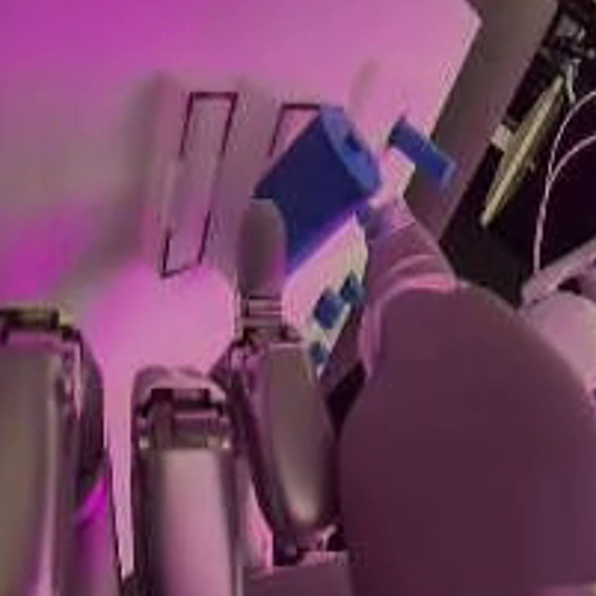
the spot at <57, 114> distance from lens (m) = 0.089
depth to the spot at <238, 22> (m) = 0.118
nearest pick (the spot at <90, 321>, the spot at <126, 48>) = spot at <126, 48>
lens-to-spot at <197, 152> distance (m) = 0.119
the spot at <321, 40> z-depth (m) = 0.153
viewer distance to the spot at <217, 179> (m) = 0.132
